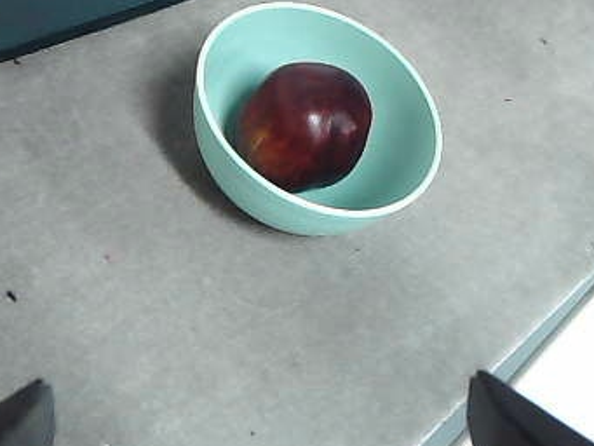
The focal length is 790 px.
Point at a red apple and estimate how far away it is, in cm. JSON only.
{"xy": [307, 119], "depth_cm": 35.0}
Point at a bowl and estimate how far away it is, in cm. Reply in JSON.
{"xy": [263, 37], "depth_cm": 39.3}
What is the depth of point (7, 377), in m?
0.305
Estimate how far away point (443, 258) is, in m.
0.411
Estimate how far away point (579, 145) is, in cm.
49.4
